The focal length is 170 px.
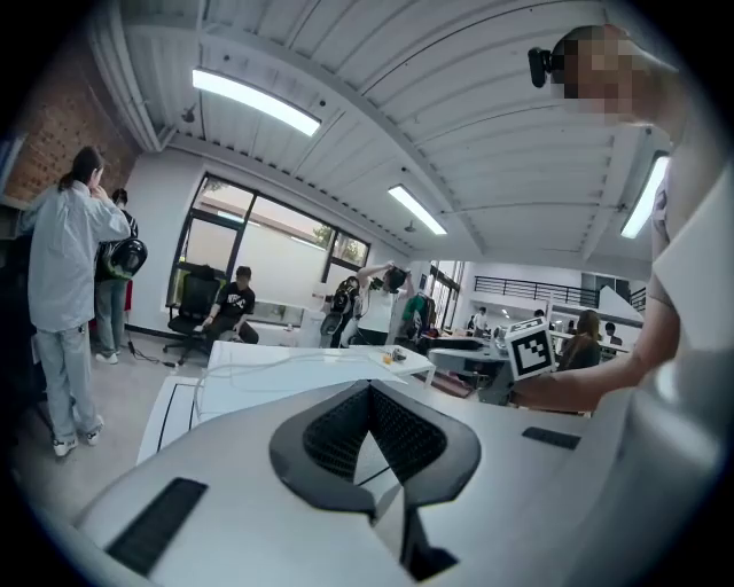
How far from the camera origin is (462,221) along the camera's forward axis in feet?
7.82

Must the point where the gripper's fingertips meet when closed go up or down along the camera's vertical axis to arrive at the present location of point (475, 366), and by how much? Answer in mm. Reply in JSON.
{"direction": "down", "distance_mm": 51}

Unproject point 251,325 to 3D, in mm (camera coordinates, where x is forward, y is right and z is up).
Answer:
(2456, -1851, -468)

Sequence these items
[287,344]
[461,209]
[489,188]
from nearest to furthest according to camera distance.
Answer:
[489,188]
[461,209]
[287,344]

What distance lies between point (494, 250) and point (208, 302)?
199.37 inches

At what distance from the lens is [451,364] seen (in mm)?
244

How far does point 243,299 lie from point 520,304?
6761 mm

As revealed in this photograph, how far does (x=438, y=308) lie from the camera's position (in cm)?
479.6

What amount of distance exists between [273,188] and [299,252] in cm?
127.8

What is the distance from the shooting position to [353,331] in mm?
2039

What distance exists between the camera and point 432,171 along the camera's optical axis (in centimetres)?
172.0

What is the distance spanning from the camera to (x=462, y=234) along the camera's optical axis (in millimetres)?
3115

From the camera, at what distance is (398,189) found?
5.899ft

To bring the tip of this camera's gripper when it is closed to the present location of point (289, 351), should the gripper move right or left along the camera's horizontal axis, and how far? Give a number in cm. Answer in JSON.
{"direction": "left", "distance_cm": 23.7}

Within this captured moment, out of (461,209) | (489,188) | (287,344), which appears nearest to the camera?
(489,188)

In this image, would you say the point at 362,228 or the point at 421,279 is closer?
the point at 362,228

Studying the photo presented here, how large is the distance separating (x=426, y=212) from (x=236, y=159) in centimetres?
297.5

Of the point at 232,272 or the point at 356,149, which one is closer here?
the point at 356,149

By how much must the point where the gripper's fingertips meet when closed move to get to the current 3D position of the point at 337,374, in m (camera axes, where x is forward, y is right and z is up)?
(0.307, -0.084, -0.147)

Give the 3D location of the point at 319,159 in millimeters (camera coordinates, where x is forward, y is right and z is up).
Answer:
(2006, -669, 1902)

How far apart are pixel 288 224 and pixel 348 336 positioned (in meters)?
2.44

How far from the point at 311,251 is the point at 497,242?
3.74 meters

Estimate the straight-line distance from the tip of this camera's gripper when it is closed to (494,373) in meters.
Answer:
0.21

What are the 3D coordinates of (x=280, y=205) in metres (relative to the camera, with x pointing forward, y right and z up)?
(2.820, -1.621, 1.685)

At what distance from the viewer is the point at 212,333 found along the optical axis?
168.8 cm

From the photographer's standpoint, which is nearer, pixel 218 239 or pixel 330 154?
pixel 330 154

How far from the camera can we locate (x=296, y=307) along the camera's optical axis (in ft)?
11.04
